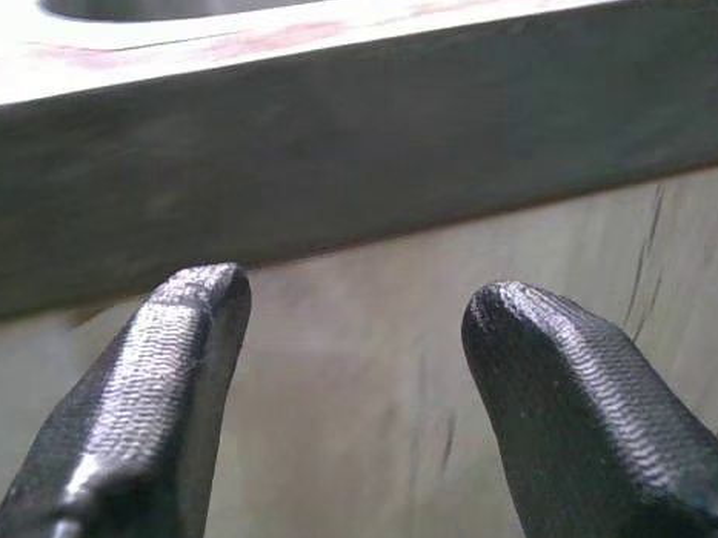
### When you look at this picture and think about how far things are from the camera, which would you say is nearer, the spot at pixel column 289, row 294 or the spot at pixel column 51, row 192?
The spot at pixel column 51, row 192 is closer to the camera.

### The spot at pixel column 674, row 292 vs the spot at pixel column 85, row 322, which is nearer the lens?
Closer: the spot at pixel column 85, row 322

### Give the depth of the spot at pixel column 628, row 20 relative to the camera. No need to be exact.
Its depth is about 22 centimetres.

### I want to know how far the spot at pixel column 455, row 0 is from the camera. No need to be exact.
23 centimetres or so.

